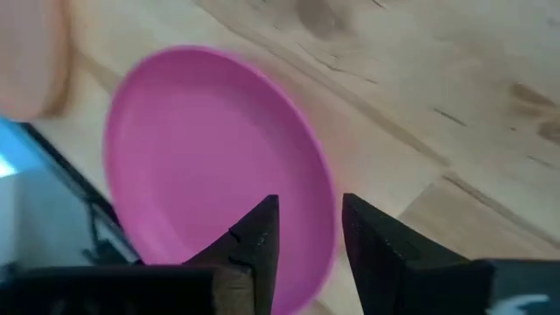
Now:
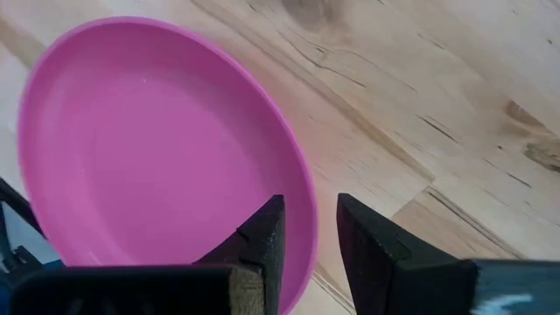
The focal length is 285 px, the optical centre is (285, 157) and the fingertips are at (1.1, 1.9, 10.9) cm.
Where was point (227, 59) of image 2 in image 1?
[256, 71]
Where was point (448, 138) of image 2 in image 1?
[460, 125]
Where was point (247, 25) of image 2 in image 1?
[273, 42]
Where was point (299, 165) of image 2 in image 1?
[321, 164]
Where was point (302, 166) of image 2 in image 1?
[323, 165]
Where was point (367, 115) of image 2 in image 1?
[380, 109]
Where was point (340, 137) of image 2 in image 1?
[359, 132]
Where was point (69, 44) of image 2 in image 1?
[140, 72]
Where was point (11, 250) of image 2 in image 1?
[98, 241]
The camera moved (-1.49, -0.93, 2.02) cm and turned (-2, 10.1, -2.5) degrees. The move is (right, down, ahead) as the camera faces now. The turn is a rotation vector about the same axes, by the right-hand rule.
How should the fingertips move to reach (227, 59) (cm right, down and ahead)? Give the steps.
Match in image 1: (256, 71)
Lens distortion: small
Without the rotation = (256, 71) rotated by (2, -10.1, 2.5) degrees = (207, 55)
Shift in x = 207 - 227 = -20 px
Pixels from centre = 207 - 285 = -78 px
Depth = (focal length * move right - pixels from centre * move ahead) / shift = (285 * (-1.49) - (-78) * 2.02) / (-20) = (-424.65 - (-157.56)) / (-20) = -267.09 / (-20) = 13.4 cm
Right of the camera = (x - centre x) * depth / focal length = (227 - 285) * 13.4 / 285 = -2.7 cm
Down from the camera = (y - centre y) * depth / focal length = (59 - 157) * 13.4 / 285 = -4.6 cm
Offset = (right, down, depth) - fingertips = (-2.7, -4.6, 13.4) - (1.1, 1.9, 10.9) = (-3.8, -6.5, 2.5) cm
Between the fingers? no
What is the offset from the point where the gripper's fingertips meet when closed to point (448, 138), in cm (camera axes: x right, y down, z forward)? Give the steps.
Match in image 1: (460, 125)
Lens distortion: small
Without the rotation = (460, 125) rotated by (2, -10.1, 2.5) degrees = (399, 124)
Shift in x = 399 - 448 = -49 px
Pixels from centre = 399 - 285 = 114 px
Depth = (focal length * move right - pixels from centre * move ahead) / shift = (285 * (-1.49) - 114 * 2.02) / (-49) = (-424.65 - 230.28) / (-49) = -654.93 / (-49) = 13.4 cm
Right of the camera = (x - centre x) * depth / focal length = (448 - 285) * 13.4 / 285 = 7.7 cm
Down from the camera = (y - centre y) * depth / focal length = (138 - 157) * 13.4 / 285 = -0.9 cm
Offset = (right, down, depth) - fingertips = (7.7, -0.9, 13.4) - (1.1, 1.9, 10.9) = (6.6, -2.8, 2.5) cm
Between the fingers? no
